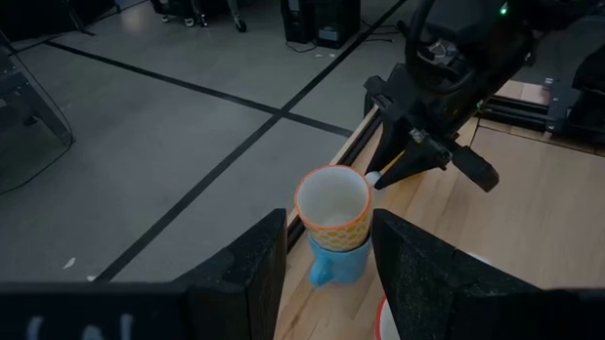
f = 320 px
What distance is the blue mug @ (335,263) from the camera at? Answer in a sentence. The distance from the camera to the blue mug @ (335,263) is 15.7 inches.
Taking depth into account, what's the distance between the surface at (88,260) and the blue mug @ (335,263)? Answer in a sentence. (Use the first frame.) Measured point to point, the surface at (88,260) and the blue mug @ (335,263) are 65.5 inches apart.
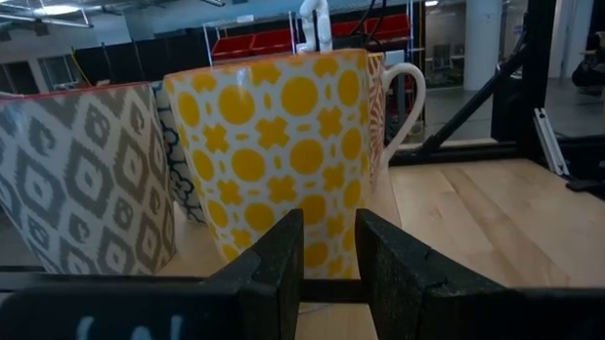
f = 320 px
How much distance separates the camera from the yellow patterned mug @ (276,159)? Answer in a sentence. Relative to the camera, the yellow patterned mug @ (276,159) sits at a depth of 4.2 inches.
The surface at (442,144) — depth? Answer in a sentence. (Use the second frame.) The camera's distance to the surface at (442,144) comes out to 30.8 inches.
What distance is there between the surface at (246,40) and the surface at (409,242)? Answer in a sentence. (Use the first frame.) The distance of the surface at (246,40) from the surface at (409,242) is about 142.7 inches.
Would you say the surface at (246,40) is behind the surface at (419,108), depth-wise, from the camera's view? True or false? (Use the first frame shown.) true
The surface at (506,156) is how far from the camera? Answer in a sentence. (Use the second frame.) The surface at (506,156) is at a depth of 27.7 inches.
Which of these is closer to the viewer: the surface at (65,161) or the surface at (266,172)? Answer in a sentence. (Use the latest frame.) Of the surface at (266,172) and the surface at (65,161), the one nearer the lens is the surface at (266,172).
